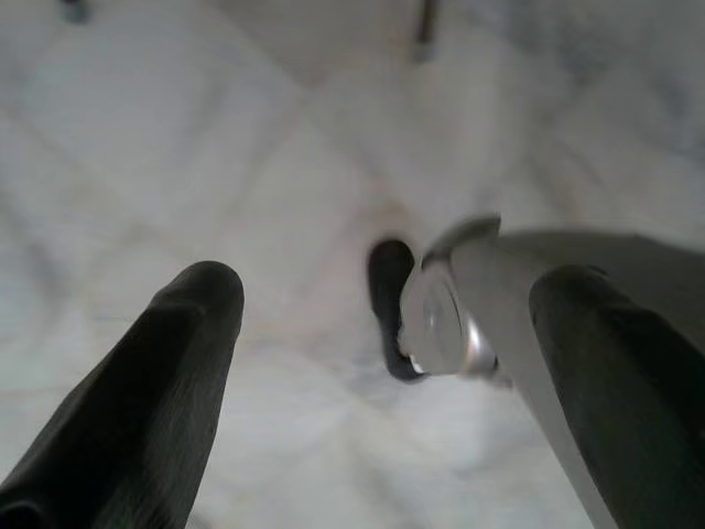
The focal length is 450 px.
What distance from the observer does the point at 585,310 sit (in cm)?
8.3

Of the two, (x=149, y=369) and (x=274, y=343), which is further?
(x=274, y=343)

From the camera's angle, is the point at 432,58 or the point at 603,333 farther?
the point at 432,58

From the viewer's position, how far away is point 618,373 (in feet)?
0.232

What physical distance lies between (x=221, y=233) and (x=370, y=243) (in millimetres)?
202

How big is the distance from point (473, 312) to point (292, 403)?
457mm

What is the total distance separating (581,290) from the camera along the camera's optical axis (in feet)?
0.292

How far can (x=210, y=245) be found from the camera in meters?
0.610

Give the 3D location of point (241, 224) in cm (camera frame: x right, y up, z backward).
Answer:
(-15.4, 5.2, -60.7)

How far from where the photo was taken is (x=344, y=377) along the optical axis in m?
0.628

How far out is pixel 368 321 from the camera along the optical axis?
0.621 metres

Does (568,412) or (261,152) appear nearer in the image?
(568,412)

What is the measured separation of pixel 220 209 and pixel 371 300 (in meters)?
0.238

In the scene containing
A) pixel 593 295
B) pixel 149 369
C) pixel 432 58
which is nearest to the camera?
pixel 149 369

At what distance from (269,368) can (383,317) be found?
177 millimetres

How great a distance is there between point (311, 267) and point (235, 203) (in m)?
0.134

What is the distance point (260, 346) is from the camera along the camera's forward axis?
0.624 m

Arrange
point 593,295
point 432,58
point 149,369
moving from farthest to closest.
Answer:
point 432,58
point 593,295
point 149,369

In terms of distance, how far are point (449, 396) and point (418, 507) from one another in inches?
6.87

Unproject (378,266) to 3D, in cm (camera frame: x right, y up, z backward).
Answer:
(3.0, -0.4, -60.4)

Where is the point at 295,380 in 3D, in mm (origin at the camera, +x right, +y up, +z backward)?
(-84, -165, -629)

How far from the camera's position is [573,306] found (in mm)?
87

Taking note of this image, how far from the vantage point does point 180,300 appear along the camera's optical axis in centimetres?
8.0
